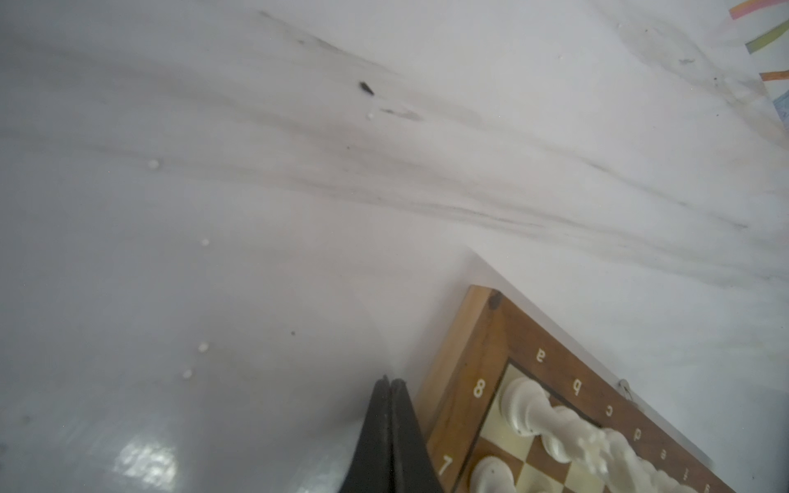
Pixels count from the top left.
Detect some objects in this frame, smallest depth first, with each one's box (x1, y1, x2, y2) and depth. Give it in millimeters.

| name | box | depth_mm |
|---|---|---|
| white chess piece | [501, 377, 609, 476] | 98 |
| wooden chess board | [415, 286, 734, 493] | 100 |
| white chess piece | [603, 429, 654, 493] | 107 |

